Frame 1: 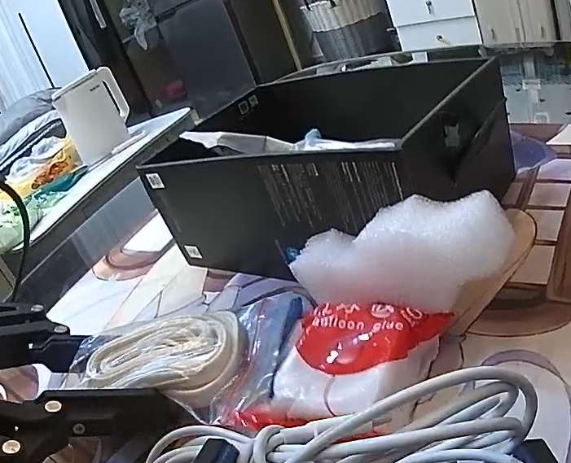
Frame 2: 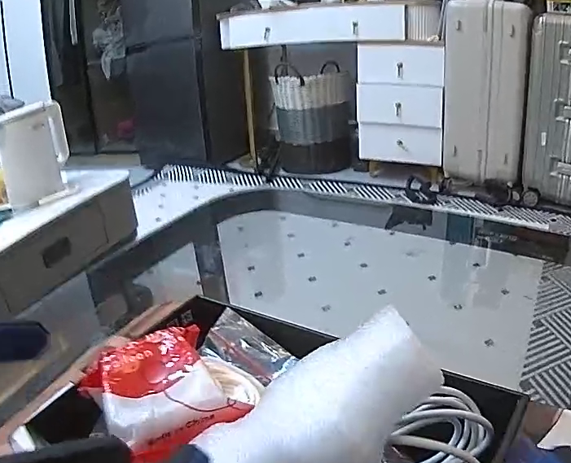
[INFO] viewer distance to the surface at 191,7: 209.1 cm
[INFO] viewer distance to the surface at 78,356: 35.8 cm
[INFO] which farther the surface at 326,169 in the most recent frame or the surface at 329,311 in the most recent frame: the surface at 326,169 in the most recent frame
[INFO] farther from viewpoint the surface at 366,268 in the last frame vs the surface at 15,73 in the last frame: the surface at 15,73 in the last frame
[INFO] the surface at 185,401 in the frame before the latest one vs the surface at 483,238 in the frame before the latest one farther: the surface at 185,401 in the frame before the latest one
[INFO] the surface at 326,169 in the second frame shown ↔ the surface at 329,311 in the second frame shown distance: 180.3 cm
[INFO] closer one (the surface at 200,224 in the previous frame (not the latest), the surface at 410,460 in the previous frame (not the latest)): the surface at 410,460 in the previous frame (not the latest)
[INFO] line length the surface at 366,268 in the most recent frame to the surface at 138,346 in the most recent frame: 29.2 cm
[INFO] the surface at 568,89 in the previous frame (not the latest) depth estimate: 45.8 cm
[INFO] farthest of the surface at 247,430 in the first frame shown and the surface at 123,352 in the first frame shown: the surface at 123,352 in the first frame shown
